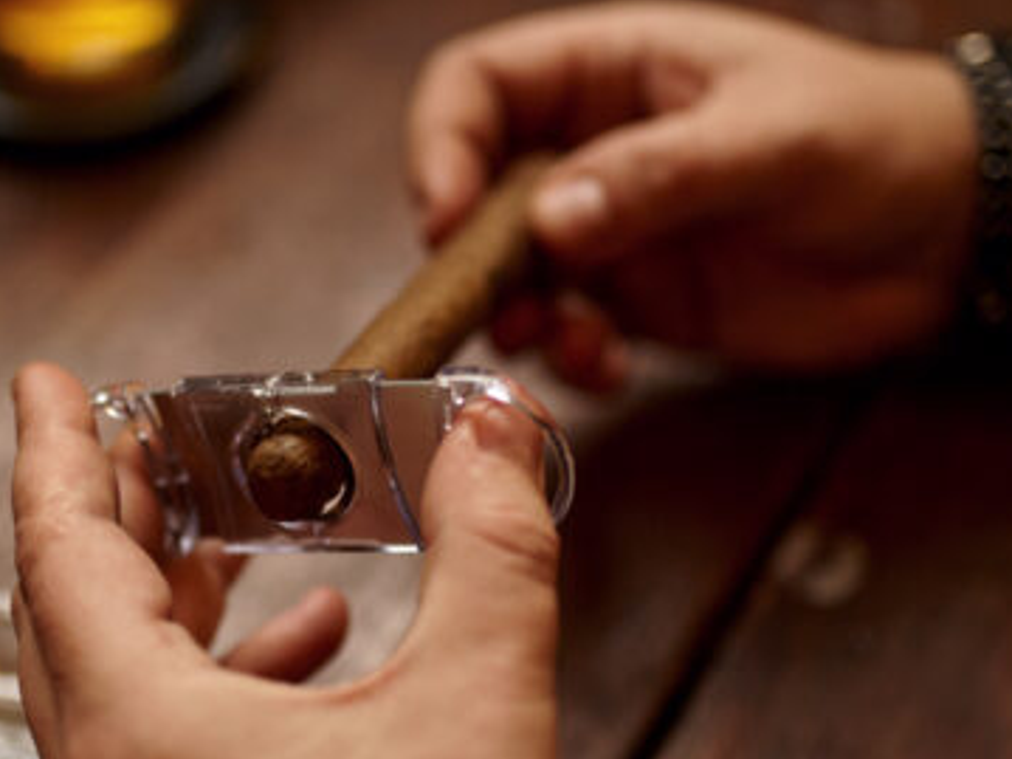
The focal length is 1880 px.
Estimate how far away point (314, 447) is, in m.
0.34
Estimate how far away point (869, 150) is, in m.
0.43
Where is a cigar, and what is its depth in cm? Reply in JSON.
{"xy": [404, 345], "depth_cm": 35.2}
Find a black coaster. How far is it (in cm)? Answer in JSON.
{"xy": [69, 119], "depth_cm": 51.6}
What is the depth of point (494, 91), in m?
0.47
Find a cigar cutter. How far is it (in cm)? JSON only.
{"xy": [331, 452], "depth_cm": 34.2}
